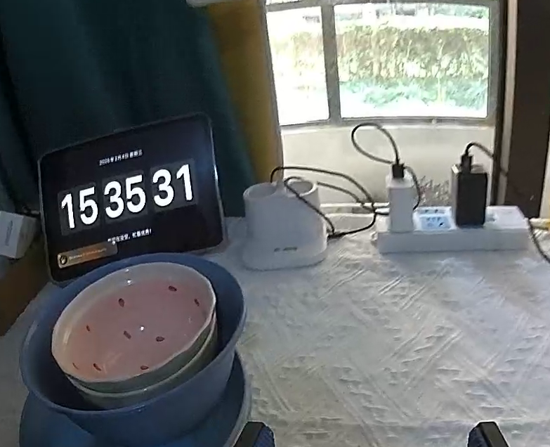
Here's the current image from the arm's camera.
Find the depth of the blue bowl at 131,412. Answer in cm.
20.9 cm

Estimate the distance from the camera to pixel 124,388. Answer in cm.
22.9 cm

Of the two, pixel 357,12 and pixel 101,40, which is closest to the camera?
pixel 101,40

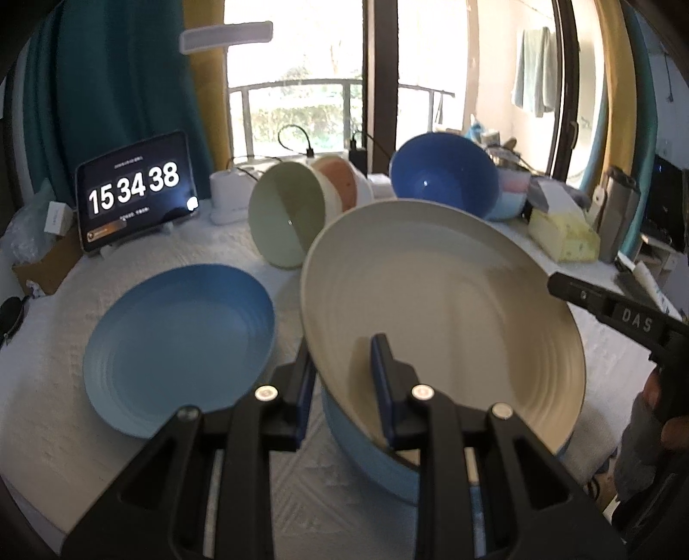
Find the depth of the cream plate at 443,310. Answer in cm.
16.2 cm

Estimate the distance from the camera to the green bowl at 286,213. Answer in cm.
33.5 cm

Of the two, pixel 401,441 and pixel 495,199, which is closest to the camera?
pixel 401,441

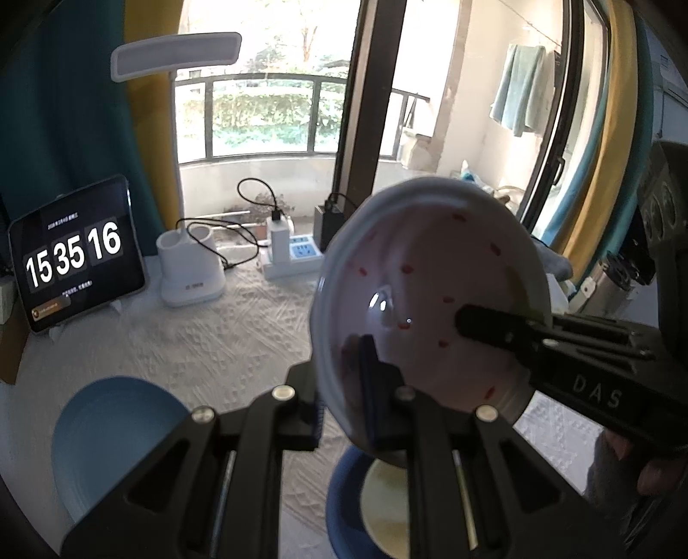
Find the depth of the dark blue bowl at 344,503. Answer in cm.
11.9 cm

Estimate the distance from the camera to pixel 539,122. Answer in cm.
106.1 cm

Of the two, pixel 227,136 and pixel 402,283, which is closest to the camera?
pixel 402,283

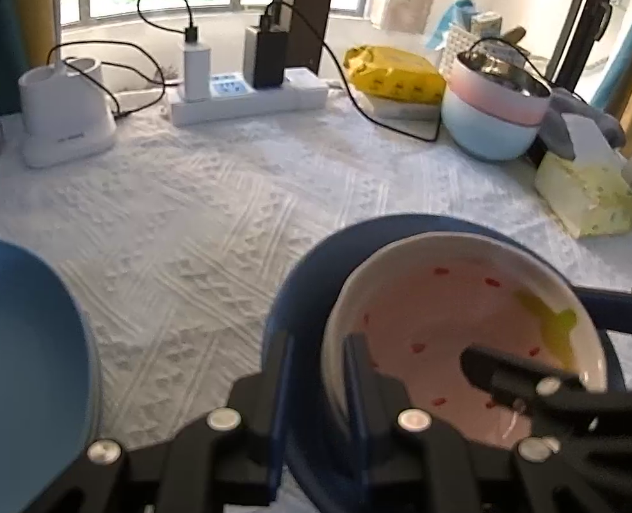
Find the depth of the tissue pack at 586,201. Answer in cm.
31.9 cm

Estimate the distance from the camera to the power strip at 247,95. Answer in cm.
39.0 cm

Of the two, the pink-lined white bowl at 445,322 and the dark blue bowl at 311,284, which is closest to the camera?
the dark blue bowl

